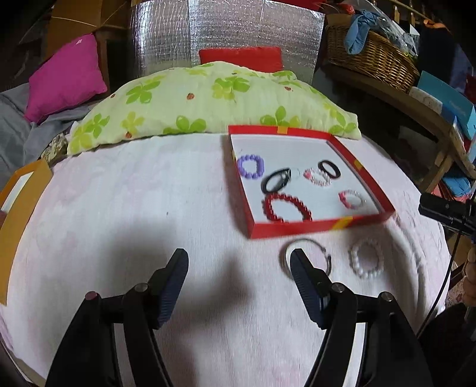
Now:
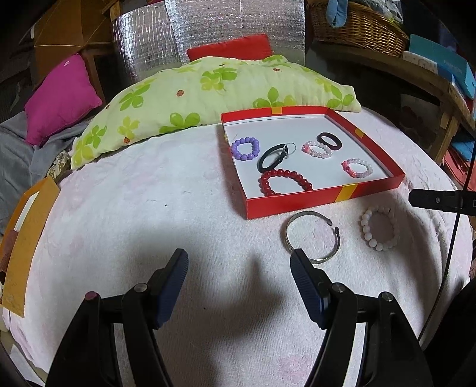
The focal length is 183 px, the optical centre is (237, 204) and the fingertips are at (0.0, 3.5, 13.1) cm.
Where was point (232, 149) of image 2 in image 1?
[238, 165]
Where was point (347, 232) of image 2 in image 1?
[338, 259]
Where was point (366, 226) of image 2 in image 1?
[355, 255]
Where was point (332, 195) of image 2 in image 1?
[328, 224]
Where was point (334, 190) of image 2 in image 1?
[331, 222]
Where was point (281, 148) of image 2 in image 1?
[285, 172]
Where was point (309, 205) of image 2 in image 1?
[306, 231]
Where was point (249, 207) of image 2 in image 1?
[254, 229]
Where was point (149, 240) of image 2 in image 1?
[149, 247]
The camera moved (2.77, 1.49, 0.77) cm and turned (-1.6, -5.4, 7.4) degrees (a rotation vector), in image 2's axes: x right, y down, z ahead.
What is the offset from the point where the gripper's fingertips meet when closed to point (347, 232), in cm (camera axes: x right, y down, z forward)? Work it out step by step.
Same point in image 1: (338, 259)
Lens distortion: too large to triangulate
Depth ≈ 17.9 cm
Right of the camera ≈ 12.5 cm
Down from the camera ≈ 3.1 cm
From the fingertips = (right, down, depth) - fingertips = (12.5, 3.1, 17.9) - (0.0, 3.5, 13.1) = (12.5, -0.4, 4.8) cm
Is that point where the fingertips would close? no
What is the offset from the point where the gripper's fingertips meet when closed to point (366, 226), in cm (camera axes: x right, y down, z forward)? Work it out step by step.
Same point in image 1: (355, 255)
Lens distortion: too large to triangulate
Depth ≈ 17.6 cm
Right of the camera ≈ 15.2 cm
Down from the camera ≈ 2.6 cm
From the fingertips = (right, down, depth) - fingertips = (15.2, 2.6, 17.6) - (0.0, 3.5, 13.1) = (15.2, -0.9, 4.5) cm
Is that point where the fingertips would close? no
